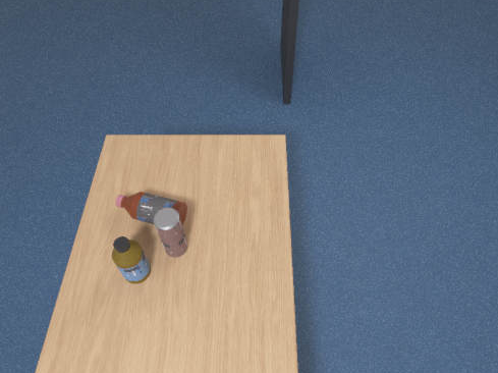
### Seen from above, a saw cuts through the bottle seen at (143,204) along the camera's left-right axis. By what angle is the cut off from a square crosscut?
71 deg

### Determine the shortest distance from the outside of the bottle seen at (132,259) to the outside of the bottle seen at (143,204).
3 inches

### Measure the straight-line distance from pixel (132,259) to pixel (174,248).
4 inches

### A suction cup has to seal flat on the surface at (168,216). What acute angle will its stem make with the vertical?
0 deg

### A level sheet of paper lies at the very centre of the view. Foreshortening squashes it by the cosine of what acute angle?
35 deg

